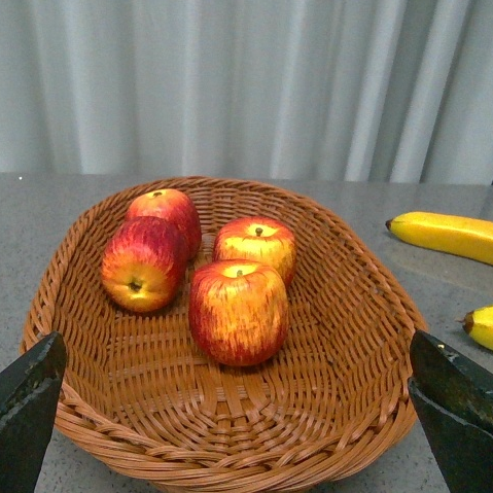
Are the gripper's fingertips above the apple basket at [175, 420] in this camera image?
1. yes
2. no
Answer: 1. yes
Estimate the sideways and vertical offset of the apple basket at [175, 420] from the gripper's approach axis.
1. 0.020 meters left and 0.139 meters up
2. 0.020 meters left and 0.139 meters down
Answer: 2. 0.020 meters left and 0.139 meters down
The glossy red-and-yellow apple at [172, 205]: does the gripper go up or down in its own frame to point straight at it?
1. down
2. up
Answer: 1. down
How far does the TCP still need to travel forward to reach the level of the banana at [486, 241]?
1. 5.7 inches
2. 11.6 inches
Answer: 2. 11.6 inches
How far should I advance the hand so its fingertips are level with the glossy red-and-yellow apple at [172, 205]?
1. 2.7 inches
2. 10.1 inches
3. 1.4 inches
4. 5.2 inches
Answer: 2. 10.1 inches
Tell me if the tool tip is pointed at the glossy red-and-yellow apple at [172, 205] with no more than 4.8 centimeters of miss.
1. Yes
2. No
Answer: 2. No
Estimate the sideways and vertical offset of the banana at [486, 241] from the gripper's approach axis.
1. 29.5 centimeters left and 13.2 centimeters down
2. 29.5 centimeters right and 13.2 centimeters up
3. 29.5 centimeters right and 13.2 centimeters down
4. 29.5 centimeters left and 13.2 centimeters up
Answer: 3. 29.5 centimeters right and 13.2 centimeters down
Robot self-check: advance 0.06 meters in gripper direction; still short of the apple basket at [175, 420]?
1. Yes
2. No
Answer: 1. Yes
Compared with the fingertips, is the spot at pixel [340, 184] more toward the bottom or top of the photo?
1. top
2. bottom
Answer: 1. top
